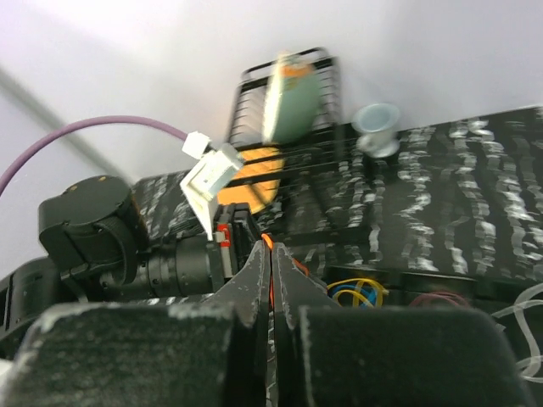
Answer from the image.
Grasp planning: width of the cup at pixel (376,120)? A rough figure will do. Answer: ~9 cm
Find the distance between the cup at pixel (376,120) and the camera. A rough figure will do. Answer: ~73 cm
